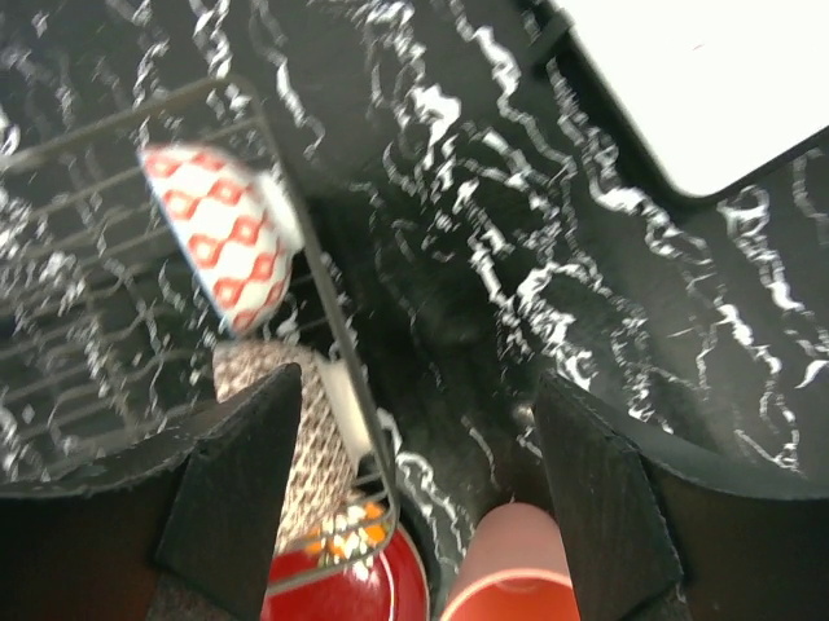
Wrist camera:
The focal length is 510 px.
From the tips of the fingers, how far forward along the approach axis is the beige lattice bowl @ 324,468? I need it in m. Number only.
0.017

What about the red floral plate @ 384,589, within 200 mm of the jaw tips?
No.

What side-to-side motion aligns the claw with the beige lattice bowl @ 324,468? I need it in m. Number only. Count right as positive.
-0.043

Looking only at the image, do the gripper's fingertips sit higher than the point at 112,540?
Yes.

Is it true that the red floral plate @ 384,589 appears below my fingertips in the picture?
Yes.

